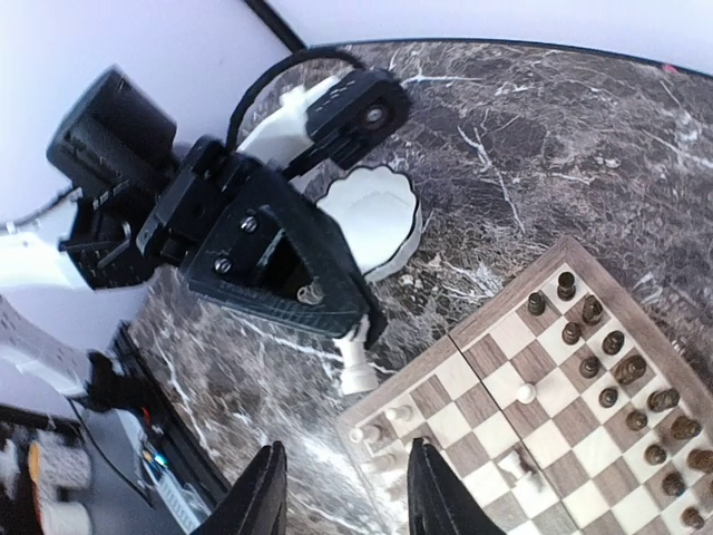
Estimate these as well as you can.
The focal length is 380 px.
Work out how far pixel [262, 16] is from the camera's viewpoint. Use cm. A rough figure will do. Approximately 70 centimetres.
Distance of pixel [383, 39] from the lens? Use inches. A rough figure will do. Approximately 24 inches.
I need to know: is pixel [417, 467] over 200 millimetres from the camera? No.
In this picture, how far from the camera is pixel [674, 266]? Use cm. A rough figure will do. Approximately 26 centimetres.
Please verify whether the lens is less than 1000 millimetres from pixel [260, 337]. Yes.
